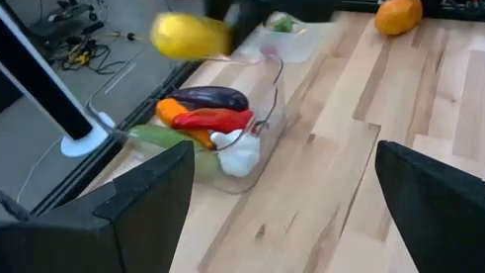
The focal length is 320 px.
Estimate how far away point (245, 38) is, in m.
0.318
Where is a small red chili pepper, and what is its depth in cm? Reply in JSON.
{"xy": [222, 120], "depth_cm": 44.9}
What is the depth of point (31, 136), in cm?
204.7
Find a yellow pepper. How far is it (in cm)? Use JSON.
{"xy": [188, 36], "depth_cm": 28.7}
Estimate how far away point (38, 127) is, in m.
2.111
